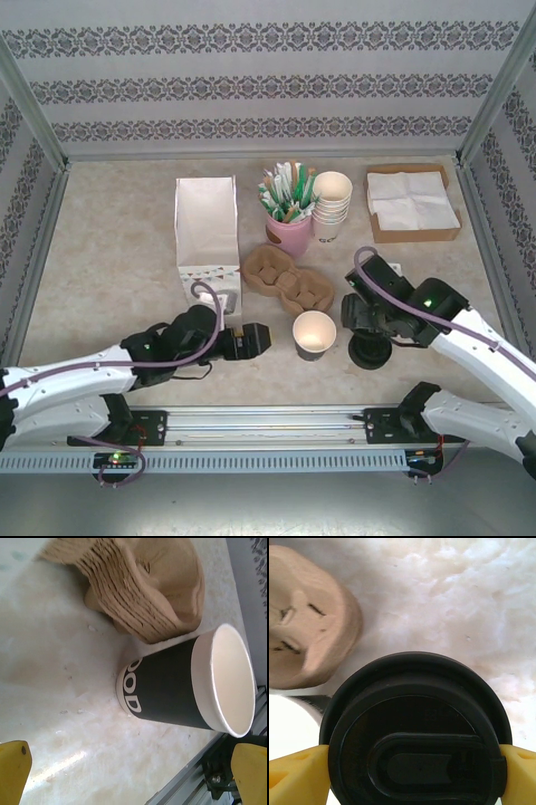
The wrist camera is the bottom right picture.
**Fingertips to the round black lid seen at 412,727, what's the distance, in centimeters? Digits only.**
1.8

